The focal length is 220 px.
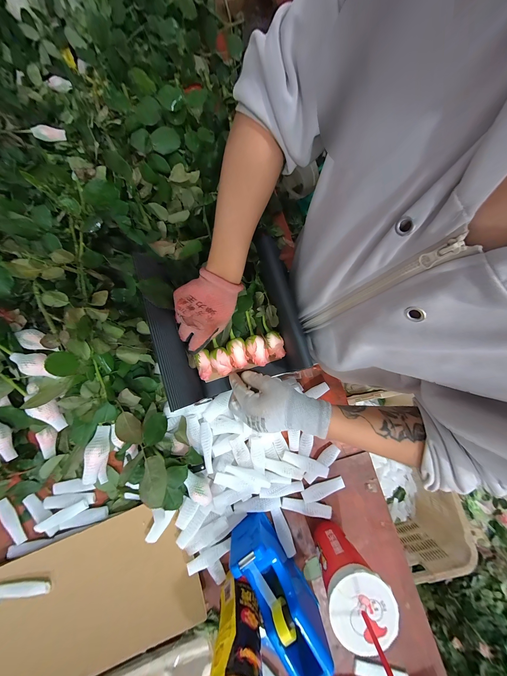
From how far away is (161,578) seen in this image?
39.3 cm

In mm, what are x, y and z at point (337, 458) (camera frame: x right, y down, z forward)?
(171, 246, 441)

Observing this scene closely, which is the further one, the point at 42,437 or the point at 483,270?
the point at 42,437

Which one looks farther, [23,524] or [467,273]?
[23,524]

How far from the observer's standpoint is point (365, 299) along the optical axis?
0.743 ft

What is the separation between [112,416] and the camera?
0.355 meters

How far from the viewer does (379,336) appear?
209 millimetres

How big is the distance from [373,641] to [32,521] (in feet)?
2.013

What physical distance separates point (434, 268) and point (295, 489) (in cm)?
43.6

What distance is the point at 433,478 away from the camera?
25.9 centimetres

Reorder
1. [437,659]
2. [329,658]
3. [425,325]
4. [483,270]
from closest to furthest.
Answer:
[483,270] < [425,325] < [329,658] < [437,659]

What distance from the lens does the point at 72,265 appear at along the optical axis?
0.379 m

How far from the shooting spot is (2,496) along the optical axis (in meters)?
0.421

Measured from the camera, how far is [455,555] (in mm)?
873

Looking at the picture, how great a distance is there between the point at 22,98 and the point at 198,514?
1.080 m

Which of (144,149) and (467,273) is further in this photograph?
(144,149)

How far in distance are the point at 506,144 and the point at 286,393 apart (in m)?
0.279

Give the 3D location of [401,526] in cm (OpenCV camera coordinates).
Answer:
(71.9, 91.3, 105.0)

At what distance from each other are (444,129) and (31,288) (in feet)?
1.901

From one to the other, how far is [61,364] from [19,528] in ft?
1.294

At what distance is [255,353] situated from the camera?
0.347 meters

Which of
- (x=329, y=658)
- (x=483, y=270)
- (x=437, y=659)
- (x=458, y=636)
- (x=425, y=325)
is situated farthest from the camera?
(x=458, y=636)

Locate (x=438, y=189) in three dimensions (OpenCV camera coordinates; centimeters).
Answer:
(12.2, -9.8, 14.3)
